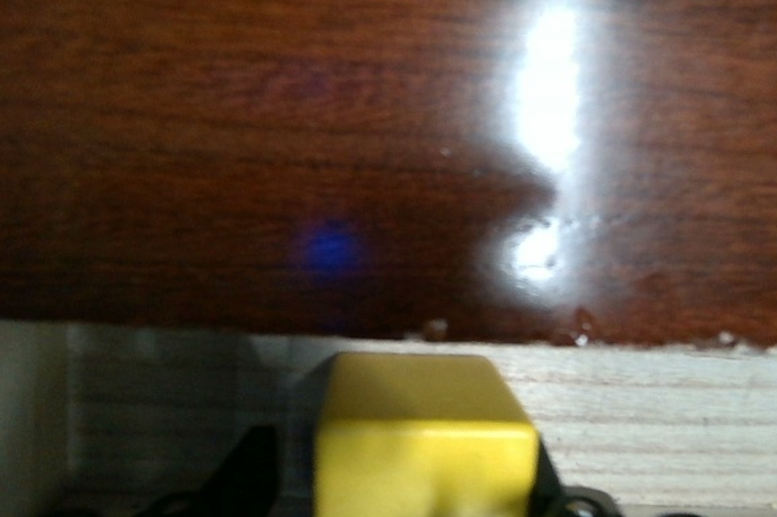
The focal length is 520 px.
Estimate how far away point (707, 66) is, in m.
0.071
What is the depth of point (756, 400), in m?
0.177
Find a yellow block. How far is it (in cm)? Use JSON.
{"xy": [426, 449], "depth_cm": 11.2}
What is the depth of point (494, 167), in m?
0.069
